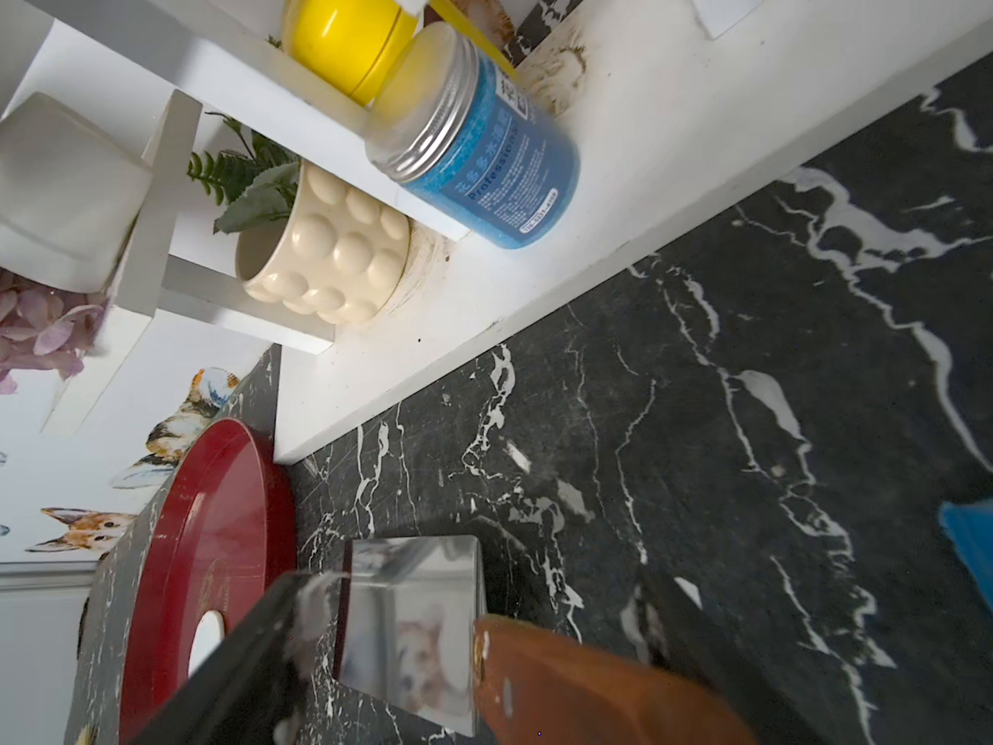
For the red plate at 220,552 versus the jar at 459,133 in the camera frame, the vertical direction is down.
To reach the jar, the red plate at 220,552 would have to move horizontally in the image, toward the right.
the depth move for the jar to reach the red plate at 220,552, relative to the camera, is farther
